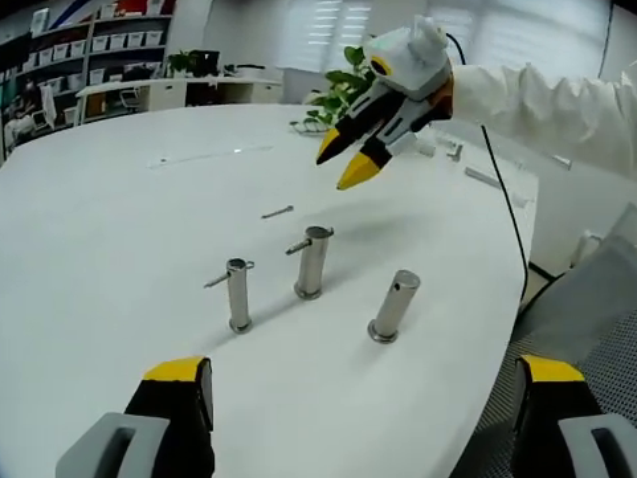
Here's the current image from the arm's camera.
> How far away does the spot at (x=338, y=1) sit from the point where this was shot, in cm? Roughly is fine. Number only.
249
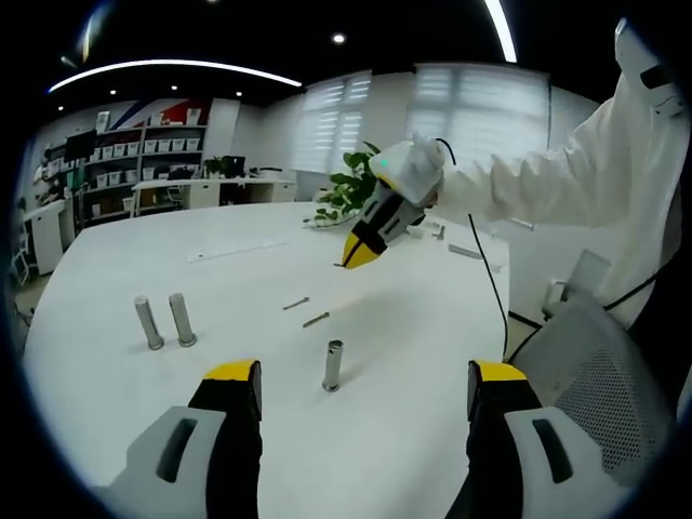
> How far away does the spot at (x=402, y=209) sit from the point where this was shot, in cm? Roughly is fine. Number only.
28
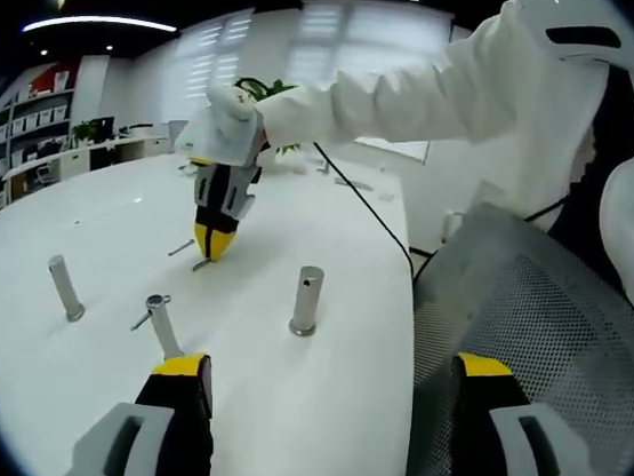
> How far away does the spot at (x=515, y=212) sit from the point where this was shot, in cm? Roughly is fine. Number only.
22
